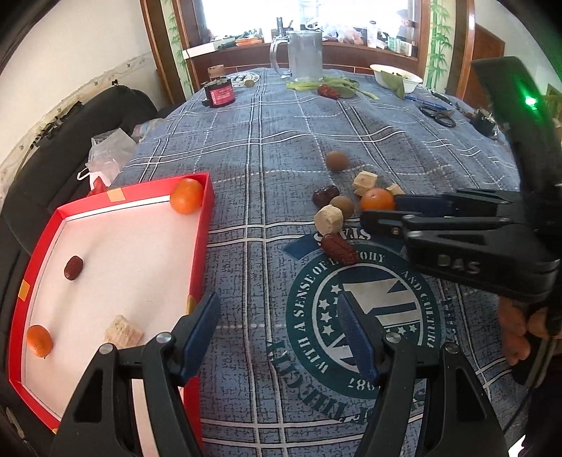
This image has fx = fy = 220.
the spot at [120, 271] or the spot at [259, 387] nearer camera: The spot at [259, 387]
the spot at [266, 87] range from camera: 415 mm
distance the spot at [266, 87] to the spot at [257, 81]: 76 mm
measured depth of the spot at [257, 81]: 455 mm
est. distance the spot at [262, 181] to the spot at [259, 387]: 185 mm
